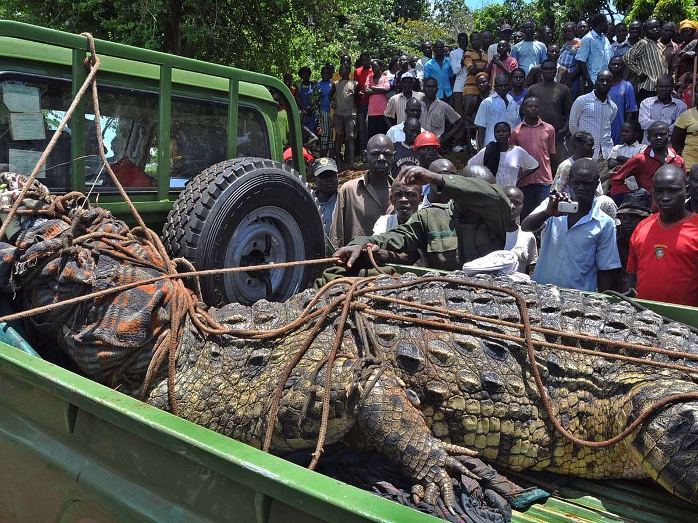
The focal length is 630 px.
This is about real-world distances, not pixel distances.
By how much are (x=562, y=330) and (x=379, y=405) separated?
825mm

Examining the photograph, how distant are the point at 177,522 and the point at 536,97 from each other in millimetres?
7239

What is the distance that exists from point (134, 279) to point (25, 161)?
3.07ft

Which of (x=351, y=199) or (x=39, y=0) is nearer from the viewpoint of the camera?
(x=351, y=199)

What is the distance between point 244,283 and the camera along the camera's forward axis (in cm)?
375

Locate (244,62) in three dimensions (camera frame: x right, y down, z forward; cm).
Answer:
(-185, -353, 1116)

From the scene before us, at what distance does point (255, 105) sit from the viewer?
4488 mm

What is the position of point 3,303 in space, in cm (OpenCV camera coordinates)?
(-155, 19, 282)

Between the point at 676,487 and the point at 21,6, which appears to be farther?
the point at 21,6

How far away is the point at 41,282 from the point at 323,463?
4.76 ft

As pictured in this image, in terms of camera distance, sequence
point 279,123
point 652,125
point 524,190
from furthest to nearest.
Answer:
point 524,190 > point 652,125 > point 279,123

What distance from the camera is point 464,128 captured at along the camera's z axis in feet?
34.8

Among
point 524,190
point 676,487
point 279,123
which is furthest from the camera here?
point 524,190

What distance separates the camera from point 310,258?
4.12 meters

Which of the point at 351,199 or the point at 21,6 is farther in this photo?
the point at 21,6

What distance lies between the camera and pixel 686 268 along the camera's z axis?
3.80 m

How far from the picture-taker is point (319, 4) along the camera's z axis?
37.3 ft

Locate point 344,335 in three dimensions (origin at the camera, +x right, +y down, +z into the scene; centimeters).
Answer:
(-2, 33, 276)

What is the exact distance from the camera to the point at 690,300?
382 centimetres

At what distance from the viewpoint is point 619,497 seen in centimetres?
253

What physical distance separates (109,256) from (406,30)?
67.8 feet

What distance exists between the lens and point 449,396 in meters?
2.63

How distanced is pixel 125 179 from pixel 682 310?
3.07 meters
